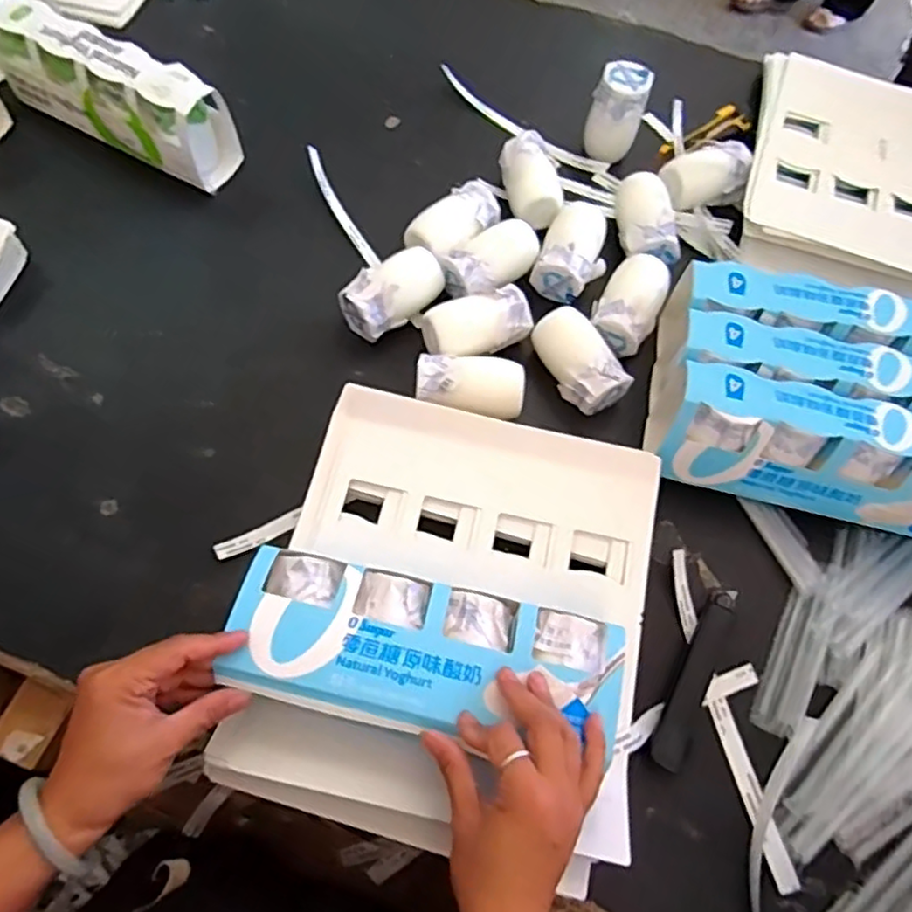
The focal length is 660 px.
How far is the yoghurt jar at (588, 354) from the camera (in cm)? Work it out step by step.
Edge pixels: (544, 316), (610, 406)
Physical span parallel to the image plane ≈ 10.6 cm
Apparent span = √((610 − 544)² + (406 − 316)²) = 112 px
Depth = focal length × physical span / apparent span = 660 × 10.6 / 112 = 62.5 cm
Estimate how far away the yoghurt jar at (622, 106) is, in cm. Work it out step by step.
Edge pixels: (631, 61), (600, 162)
Physical span parallel to the image plane ≈ 11.9 cm
Apparent span = √((631 − 600)² + (162 − 61)²) = 106 px
Depth = focal length × physical span / apparent span = 660 × 11.9 / 106 = 74.1 cm
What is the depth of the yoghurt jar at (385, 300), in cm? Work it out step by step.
Edge pixels: (345, 320), (440, 265)
Physical span parallel to the image plane ≈ 10.8 cm
Apparent span = √((440 − 345)² + (320 − 265)²) = 110 px
Depth = focal length × physical span / apparent span = 660 × 10.8 / 110 = 64.8 cm
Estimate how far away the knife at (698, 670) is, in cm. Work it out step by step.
Edge pixels: (724, 590), (661, 767)
Physical span parallel to the image plane ≈ 15.2 cm
Apparent span = √((724 − 661)² + (767 − 590)²) = 188 px
Depth = focal length × physical span / apparent span = 660 × 15.2 / 188 = 53.4 cm
